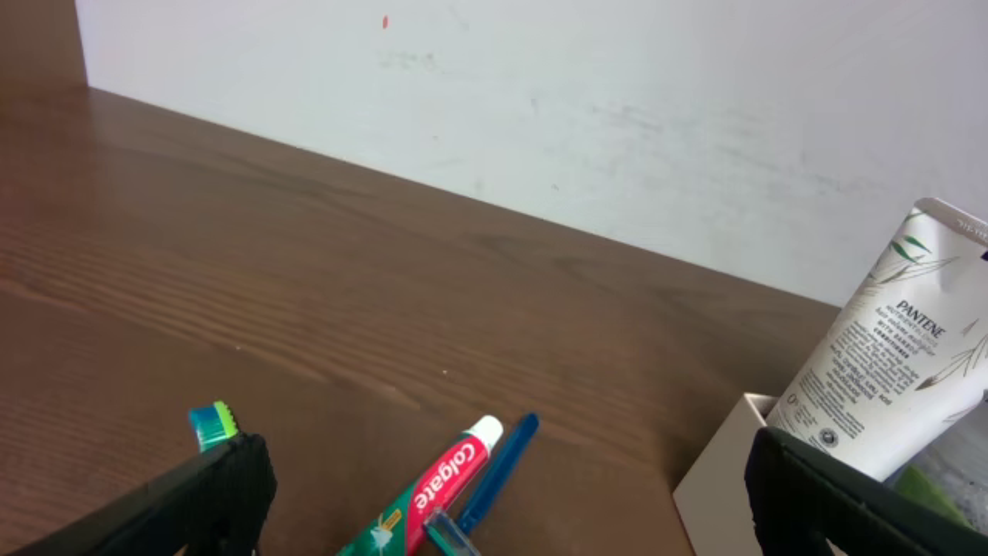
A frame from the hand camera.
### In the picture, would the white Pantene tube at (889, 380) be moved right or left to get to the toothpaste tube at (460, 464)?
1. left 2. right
1

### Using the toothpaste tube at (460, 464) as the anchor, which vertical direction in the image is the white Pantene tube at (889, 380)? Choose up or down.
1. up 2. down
1

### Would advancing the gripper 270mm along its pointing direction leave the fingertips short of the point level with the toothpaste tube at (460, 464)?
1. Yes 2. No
2

